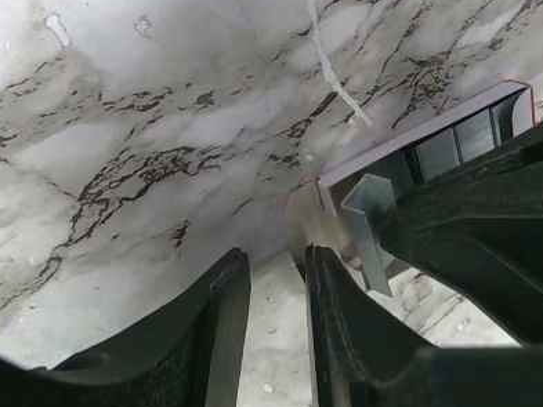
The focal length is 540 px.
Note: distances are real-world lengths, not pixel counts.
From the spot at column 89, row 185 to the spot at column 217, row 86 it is 38 mm.
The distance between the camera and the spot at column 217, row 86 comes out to 129 mm.
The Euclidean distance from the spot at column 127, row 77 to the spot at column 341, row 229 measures 72 mm.
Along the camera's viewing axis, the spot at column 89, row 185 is 129 mm out.
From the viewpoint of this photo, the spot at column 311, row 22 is 130 mm away.
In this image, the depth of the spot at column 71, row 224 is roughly 132 mm.
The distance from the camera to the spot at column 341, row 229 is 156 mm.
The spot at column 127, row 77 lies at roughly 122 mm from the camera.
